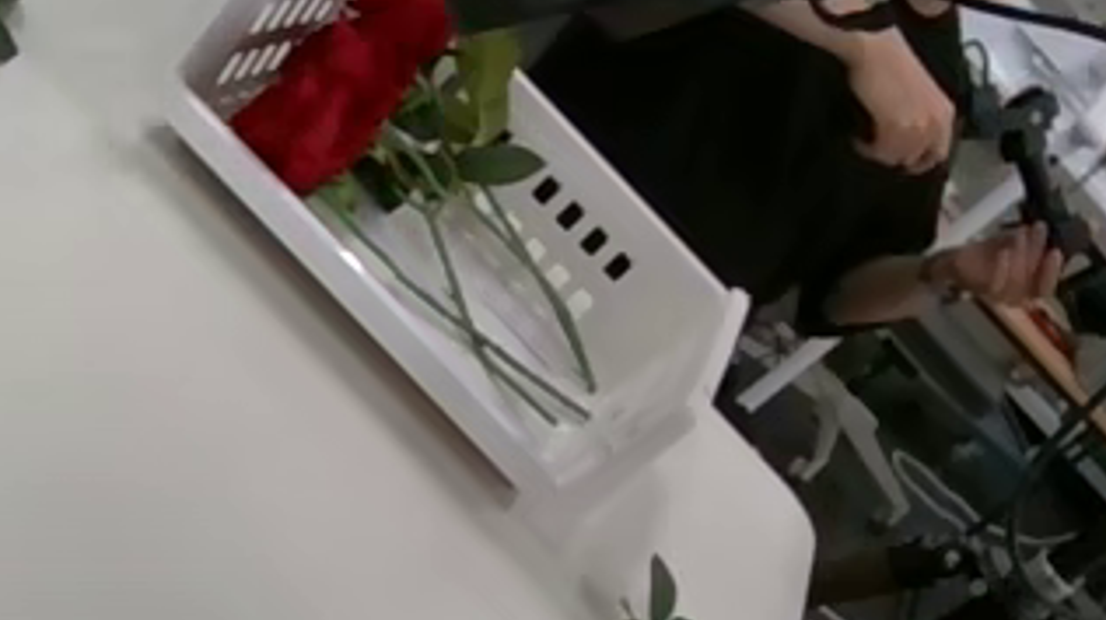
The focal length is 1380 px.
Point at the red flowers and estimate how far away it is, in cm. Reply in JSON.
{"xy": [344, 78], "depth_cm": 82.6}
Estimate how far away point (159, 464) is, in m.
0.610
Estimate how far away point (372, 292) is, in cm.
75.9
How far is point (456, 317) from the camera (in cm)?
90.6
